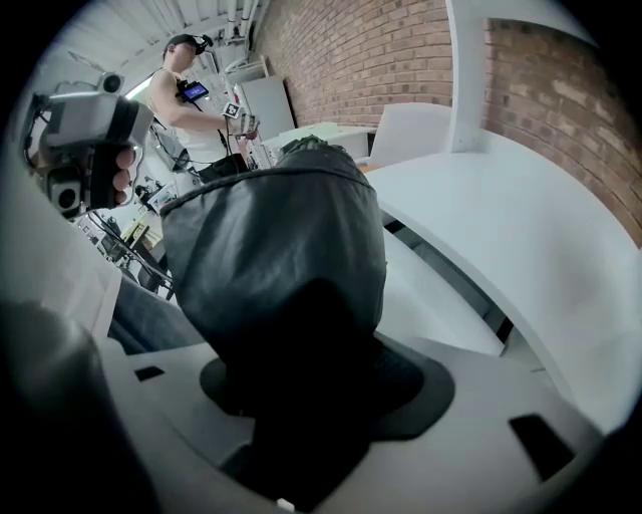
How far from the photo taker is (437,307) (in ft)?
0.775

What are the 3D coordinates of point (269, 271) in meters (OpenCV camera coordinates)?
(-0.023, 0.007, 0.061)

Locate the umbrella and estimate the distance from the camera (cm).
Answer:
(275, 242), 6.3 cm

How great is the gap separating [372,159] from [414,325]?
878 mm

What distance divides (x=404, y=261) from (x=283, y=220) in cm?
28.8

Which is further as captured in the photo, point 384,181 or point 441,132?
point 441,132

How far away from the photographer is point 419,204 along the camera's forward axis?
17.1 centimetres

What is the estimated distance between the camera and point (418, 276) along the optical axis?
0.863 ft

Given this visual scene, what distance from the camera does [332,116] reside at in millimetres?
1062

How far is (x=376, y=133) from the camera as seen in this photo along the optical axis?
0.696 m

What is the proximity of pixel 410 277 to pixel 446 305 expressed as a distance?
0.090 meters

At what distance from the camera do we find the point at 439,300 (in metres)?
0.227

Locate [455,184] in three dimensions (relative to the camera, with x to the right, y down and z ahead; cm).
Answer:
(21.6, -11.5, 19.0)

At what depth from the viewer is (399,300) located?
0.287m

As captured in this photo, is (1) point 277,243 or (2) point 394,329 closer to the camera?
(1) point 277,243

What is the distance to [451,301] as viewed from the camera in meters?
0.203

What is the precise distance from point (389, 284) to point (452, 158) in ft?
1.139

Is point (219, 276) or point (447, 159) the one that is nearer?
point (219, 276)
